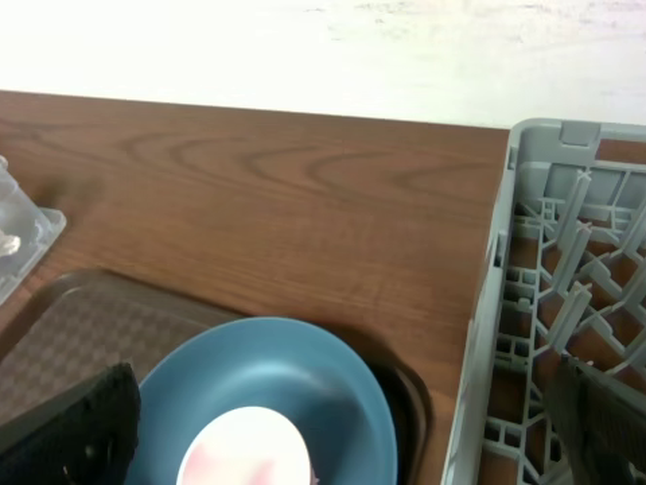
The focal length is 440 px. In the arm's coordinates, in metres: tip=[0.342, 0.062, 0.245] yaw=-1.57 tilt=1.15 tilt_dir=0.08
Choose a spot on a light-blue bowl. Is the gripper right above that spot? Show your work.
Light-blue bowl: pixel (271, 363)
Going straight down, the gripper lands: below the image
Offset right in the image ≈ -0.094 m
Offset up in the image ≈ 0.120 m
Image right, in the arm's axes = (cos(yaw), sin(yaw)) = (cos(-1.57), sin(-1.57)) = (0.001, -1.000)
Image up, in the arm's axes = (-sin(yaw), cos(yaw)) = (1.000, 0.001)
Move = offset right × image right + offset up × image up = -0.094 × (0.001, -1.000) + 0.120 × (1.000, 0.001) = (0.120, 0.094) m
Goal = tip + move = (0.342, 0.062) + (0.120, 0.094) = (0.462, 0.156) m
Length of the move = √(0.120² + 0.094²) = 0.152 m
Lined up (within 0.02 m)? 0.152 ≥ 0.02, so no
